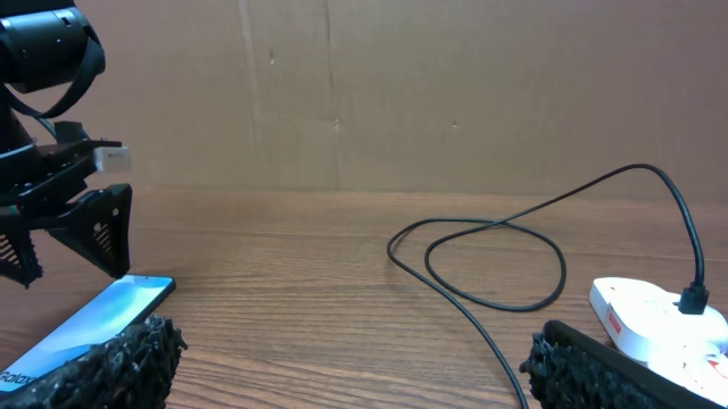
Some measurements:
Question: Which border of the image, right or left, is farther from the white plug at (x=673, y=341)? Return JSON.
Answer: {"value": "left"}

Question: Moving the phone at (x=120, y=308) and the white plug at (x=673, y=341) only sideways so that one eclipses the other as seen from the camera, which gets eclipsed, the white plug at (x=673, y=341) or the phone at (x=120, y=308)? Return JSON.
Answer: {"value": "the phone"}

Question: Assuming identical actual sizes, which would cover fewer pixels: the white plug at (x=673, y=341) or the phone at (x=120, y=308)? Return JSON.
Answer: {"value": "the phone"}

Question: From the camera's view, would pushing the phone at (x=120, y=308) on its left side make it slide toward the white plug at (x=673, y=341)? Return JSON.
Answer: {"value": "yes"}

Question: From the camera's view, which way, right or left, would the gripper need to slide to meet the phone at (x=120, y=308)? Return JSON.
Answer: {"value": "left"}

